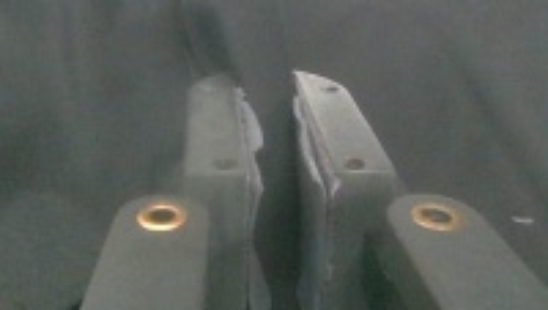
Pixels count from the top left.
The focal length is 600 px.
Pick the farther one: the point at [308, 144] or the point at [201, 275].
the point at [308, 144]

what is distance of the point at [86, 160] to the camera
~16.2 centimetres

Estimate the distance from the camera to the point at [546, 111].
~22.8 centimetres

